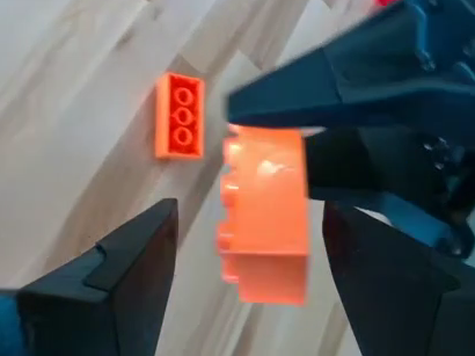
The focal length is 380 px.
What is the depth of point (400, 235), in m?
0.083
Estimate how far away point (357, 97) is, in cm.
11.3
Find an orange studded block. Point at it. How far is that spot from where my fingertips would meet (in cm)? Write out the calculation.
Where the fingertips would meet: at (257, 218), depth ≈ 11.0 cm
Orange studded block: at (180, 91), depth ≈ 29.9 cm
Forward = object depth - fingertip depth = 29.9 - 11.0 = 18.9 cm
Right of the fingertips ≈ -4.4 cm
Down from the fingertips ≈ -6.8 cm
Total distance = √(forward² + right² + down²) = √(18.9² + (-4.4)² + (-6.8)²) = 20.6 cm
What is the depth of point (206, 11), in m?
0.348
